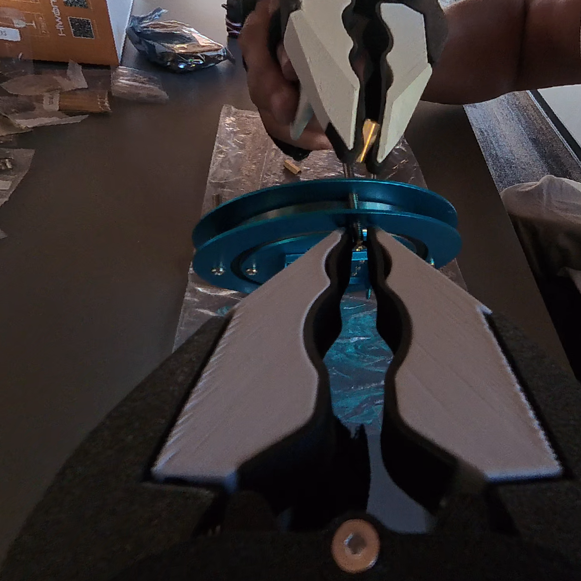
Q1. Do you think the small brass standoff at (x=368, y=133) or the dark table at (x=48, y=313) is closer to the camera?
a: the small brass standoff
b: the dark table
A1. a

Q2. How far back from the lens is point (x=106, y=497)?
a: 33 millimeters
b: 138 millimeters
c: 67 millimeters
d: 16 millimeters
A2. c

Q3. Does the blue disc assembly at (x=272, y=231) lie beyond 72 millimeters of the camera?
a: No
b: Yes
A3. b

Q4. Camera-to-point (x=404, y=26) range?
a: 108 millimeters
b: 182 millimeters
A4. b

